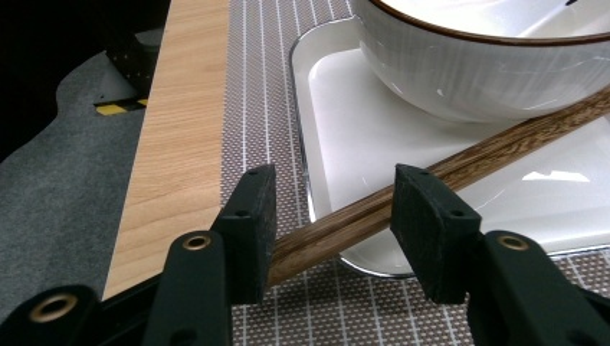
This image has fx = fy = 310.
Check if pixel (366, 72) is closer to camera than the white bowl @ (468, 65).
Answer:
No.
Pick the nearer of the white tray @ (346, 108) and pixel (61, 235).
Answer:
The white tray @ (346, 108).
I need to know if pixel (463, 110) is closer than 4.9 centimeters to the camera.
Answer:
No.
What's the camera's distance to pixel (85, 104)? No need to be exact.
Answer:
Approximately 121 centimeters.
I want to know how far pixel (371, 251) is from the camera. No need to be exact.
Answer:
Approximately 13 centimeters.
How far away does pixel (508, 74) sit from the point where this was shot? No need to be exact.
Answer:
Approximately 9 centimeters.
